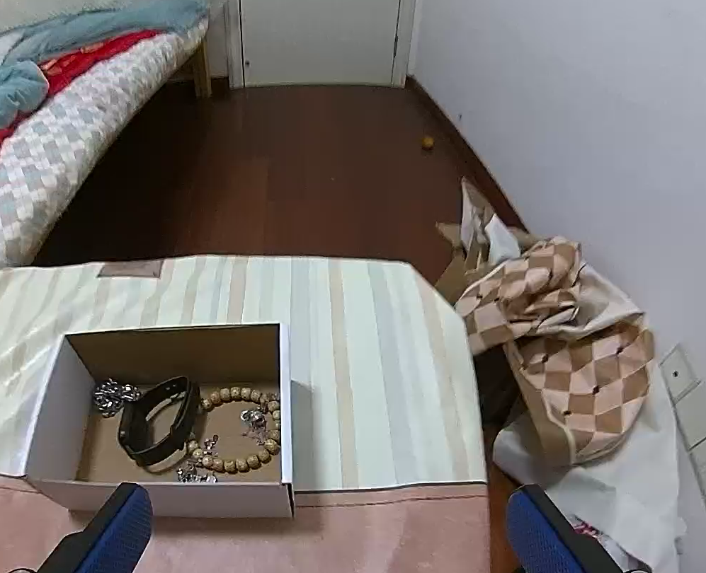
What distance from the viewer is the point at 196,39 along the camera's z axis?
57.45 inches

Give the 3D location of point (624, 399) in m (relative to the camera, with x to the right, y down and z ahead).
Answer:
(0.440, 0.160, 0.586)

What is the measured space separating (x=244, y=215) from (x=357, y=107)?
996mm

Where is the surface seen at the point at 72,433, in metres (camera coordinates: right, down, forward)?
(-0.214, 0.104, 0.269)

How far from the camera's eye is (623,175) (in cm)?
76.2

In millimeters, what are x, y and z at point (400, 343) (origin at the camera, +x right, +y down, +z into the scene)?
(42, 49, 379)

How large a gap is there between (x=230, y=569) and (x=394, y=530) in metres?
0.12

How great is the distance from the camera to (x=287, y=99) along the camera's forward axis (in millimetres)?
1989

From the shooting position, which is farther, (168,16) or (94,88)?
(168,16)

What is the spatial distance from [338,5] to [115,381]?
2164 mm

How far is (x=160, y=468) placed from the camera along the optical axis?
11.00 inches

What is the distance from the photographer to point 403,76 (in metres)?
2.20

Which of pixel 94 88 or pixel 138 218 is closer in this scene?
pixel 94 88

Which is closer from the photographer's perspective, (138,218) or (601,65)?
(601,65)

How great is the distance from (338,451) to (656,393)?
63.8 centimetres

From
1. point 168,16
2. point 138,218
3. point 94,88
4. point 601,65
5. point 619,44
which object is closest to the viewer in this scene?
point 619,44

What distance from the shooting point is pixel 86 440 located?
287mm

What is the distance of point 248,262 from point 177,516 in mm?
265

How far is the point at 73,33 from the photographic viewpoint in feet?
4.29

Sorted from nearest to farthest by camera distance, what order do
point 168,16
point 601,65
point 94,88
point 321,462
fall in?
point 321,462 → point 601,65 → point 94,88 → point 168,16

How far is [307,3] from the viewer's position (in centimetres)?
184.0

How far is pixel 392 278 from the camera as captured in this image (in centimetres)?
43.4

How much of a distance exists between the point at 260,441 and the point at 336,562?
0.11 m
